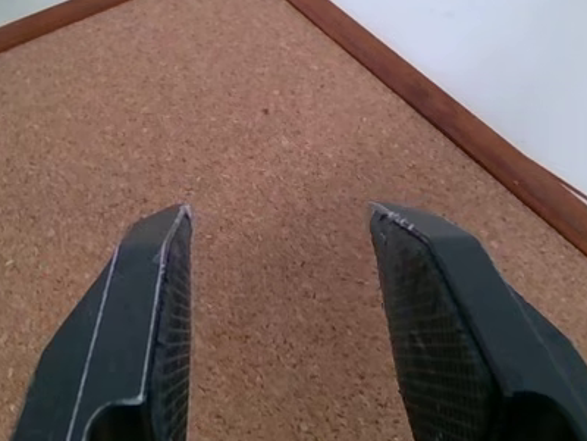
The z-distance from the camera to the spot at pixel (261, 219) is 9 inches.
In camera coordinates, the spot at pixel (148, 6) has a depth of 12 inches.
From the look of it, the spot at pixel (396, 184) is 9 inches from the camera.
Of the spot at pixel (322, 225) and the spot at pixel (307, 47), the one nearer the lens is the spot at pixel (322, 225).
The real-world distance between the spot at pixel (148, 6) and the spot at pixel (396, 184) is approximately 7 inches.
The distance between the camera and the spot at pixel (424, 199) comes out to 9 inches.
